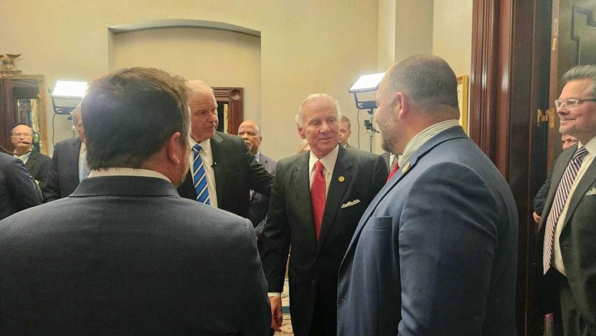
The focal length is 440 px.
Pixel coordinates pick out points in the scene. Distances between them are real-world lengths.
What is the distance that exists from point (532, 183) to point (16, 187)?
10.6 ft

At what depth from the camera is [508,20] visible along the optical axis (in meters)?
2.77

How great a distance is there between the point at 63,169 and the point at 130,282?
84.3 inches

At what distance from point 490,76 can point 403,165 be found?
199 centimetres

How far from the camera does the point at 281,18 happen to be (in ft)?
20.6

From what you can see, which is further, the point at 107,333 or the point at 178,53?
the point at 178,53

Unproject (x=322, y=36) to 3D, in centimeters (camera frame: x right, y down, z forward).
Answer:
(35, -186, 627)

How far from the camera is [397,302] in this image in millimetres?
1159

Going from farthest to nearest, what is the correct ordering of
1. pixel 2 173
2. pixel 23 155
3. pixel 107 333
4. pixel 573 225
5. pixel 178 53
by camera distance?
pixel 178 53, pixel 23 155, pixel 2 173, pixel 573 225, pixel 107 333

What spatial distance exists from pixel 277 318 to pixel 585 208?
4.79 feet

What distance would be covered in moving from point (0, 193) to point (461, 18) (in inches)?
143

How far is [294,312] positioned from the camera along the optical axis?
6.72 feet

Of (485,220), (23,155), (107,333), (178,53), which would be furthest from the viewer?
(178,53)

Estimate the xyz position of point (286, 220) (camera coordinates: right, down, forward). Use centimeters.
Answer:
(-6, 26, 218)

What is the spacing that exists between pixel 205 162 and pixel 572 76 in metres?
1.89

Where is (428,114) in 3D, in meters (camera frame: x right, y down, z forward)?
(0.36, -0.15, 1.23)

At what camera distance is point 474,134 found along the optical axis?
9.99 ft

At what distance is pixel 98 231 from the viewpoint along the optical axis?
85 cm

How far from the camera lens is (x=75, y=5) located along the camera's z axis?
6.08 metres

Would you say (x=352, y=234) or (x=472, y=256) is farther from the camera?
(x=352, y=234)

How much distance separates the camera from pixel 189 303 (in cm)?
87

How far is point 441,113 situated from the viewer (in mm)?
1228

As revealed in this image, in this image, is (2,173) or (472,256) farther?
(2,173)
